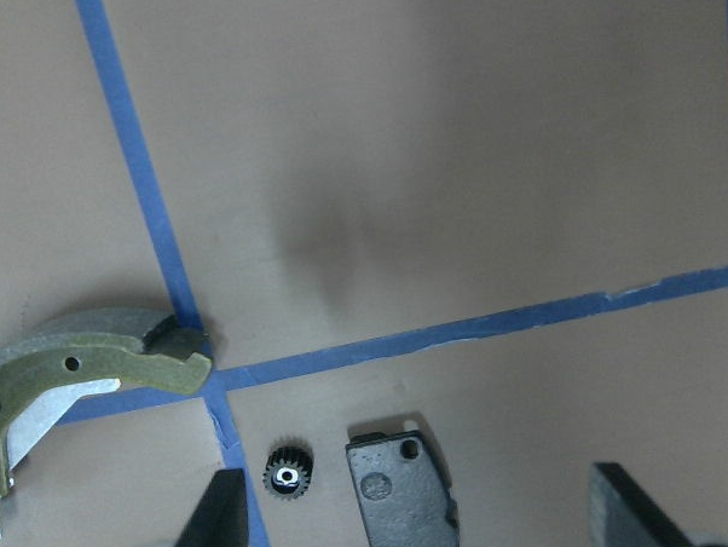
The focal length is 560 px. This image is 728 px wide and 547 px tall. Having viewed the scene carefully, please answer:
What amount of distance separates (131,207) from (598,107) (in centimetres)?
19.2

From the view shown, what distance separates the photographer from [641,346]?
0.242 metres

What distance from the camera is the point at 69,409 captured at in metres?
0.256

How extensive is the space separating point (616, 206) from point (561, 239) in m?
0.025

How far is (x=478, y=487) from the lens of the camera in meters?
0.260

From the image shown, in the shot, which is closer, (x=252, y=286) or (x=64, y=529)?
(x=252, y=286)

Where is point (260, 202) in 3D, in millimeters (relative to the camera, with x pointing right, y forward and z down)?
(-42, 231, -29)

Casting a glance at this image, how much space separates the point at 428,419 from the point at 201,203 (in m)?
0.136

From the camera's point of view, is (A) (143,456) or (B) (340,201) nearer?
(B) (340,201)

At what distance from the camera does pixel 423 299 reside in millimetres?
239

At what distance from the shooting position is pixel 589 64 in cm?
21.5

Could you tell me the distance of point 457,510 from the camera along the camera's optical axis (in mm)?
263

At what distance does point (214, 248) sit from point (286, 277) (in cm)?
3.2

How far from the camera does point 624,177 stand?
8.86 inches

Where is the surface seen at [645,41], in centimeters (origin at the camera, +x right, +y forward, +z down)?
(10.7, 21.3, -8.8)

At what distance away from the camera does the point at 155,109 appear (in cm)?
22.3

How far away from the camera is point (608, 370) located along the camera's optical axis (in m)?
0.245

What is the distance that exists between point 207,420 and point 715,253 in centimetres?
23.1

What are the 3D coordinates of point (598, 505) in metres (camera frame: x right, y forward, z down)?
(0.058, 0.139, 0.058)

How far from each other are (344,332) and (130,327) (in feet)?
0.284

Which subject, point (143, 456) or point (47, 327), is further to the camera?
point (143, 456)
